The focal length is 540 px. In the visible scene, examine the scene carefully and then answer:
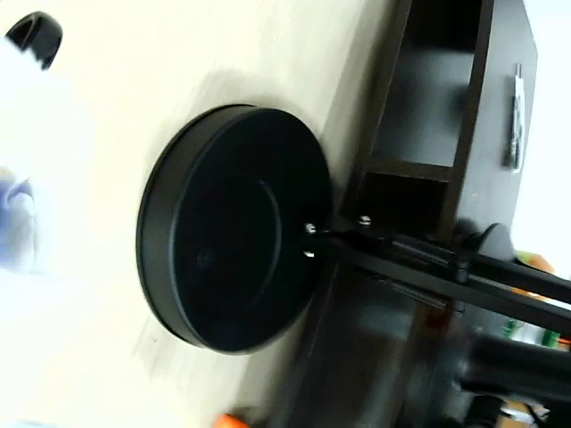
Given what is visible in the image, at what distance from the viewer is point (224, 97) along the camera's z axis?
0.245m

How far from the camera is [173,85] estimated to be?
223 mm

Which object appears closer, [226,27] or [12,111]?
[12,111]

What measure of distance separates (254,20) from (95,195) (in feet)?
0.394

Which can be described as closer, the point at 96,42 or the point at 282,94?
the point at 96,42

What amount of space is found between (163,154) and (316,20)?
0.409 feet

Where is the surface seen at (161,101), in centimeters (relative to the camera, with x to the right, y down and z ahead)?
(-6.5, -5.5, 22.0)

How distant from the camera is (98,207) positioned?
20.4 centimetres

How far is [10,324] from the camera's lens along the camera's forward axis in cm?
17.8

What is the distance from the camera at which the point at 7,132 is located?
167mm

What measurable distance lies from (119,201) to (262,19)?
119mm

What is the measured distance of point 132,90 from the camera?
208 millimetres

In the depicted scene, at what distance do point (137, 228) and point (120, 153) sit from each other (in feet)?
0.110

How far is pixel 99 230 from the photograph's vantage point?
206 mm

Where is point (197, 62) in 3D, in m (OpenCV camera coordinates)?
(-0.052, -0.075, 0.231)

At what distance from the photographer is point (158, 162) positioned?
0.223 metres

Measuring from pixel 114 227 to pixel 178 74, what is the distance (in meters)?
0.074

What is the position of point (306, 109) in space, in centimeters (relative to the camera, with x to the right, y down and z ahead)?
(-0.2, -6.4, 28.9)

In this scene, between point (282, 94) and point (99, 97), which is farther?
point (282, 94)

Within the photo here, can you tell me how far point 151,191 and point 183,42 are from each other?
70 mm

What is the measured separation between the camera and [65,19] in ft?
0.579
